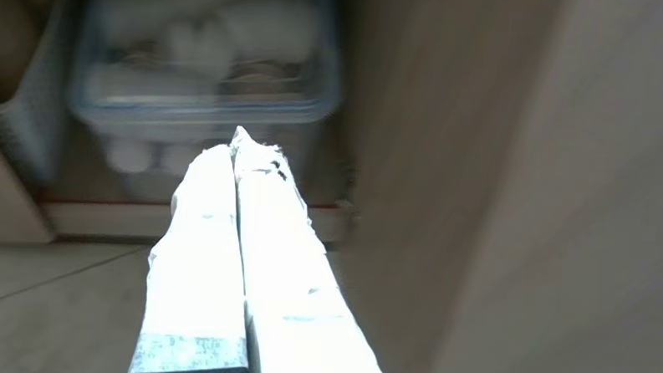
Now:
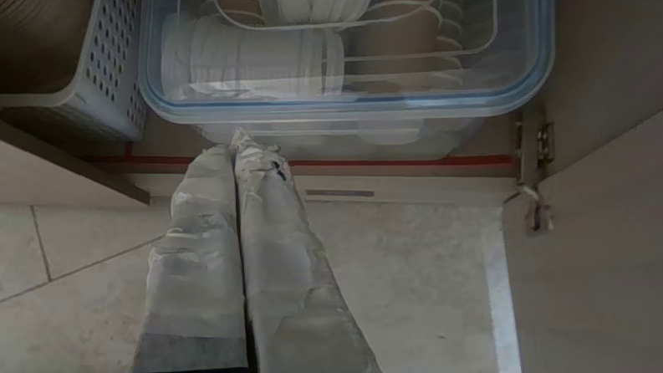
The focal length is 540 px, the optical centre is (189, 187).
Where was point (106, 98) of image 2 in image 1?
[34, 128]
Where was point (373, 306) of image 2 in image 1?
hidden
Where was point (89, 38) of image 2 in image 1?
[28, 76]
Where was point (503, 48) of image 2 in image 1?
[314, 87]
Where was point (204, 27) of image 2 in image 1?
[120, 67]
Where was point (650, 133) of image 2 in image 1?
[385, 106]
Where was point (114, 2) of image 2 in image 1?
[51, 59]
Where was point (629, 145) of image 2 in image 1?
[380, 123]
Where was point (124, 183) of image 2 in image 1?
[36, 206]
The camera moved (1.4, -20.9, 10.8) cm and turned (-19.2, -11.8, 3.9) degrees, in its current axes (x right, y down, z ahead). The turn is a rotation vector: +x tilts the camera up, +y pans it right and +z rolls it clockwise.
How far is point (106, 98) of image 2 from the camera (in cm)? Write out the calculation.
In image 1: (34, 128)
Lens distortion: small
Corrected for the turn = (34, 128) rotated by (19.2, 11.8, -3.9) degrees = (131, -56)
Disparity in y = -56 − 98 = -154 px
Pixels from centre = -56 − 187 = -243 px
Depth = (focal length × move down − pixels from centre × move ahead) / disparity = (540 × (-20.9) − (-243) × 10.8) / (-154) = (-11286 − (-2624.4)) / (-154) = -8661.6 / (-154) = 56.2 cm
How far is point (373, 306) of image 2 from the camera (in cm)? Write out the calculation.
In image 1: hidden, so can't triangulate
Estimated depth ≈ 65.4 cm
